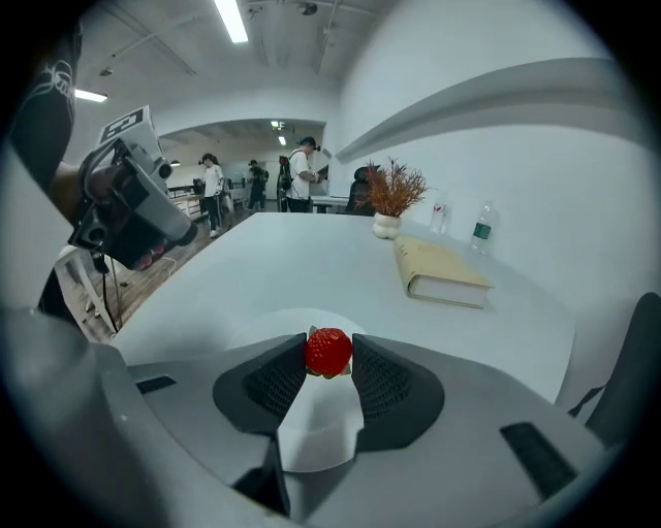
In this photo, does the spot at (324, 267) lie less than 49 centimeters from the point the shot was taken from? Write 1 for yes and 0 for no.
1
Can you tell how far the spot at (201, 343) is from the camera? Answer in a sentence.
The range from the camera to the spot at (201, 343) is 12.9 centimeters.
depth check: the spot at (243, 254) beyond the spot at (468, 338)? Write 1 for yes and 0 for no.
1
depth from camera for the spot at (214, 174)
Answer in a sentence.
The depth of the spot at (214, 174) is 231.1 centimeters.
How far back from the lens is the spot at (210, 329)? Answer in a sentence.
The spot at (210, 329) has a depth from the camera of 14.8 centimeters.
